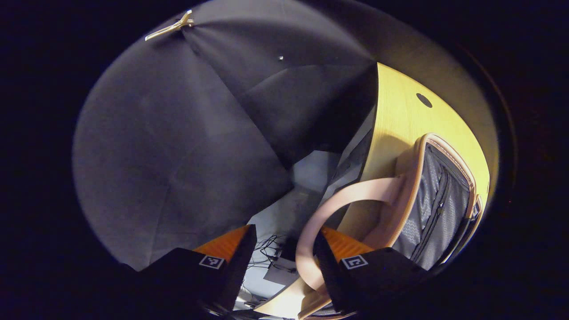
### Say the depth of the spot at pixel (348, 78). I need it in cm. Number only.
36.0

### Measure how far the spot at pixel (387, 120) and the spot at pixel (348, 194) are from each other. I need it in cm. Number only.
18.0

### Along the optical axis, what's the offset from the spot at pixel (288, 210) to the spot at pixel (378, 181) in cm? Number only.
-65.8

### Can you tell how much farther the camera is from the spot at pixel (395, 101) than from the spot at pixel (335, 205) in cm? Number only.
8.3

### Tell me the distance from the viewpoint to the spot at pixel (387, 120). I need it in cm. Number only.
19.5

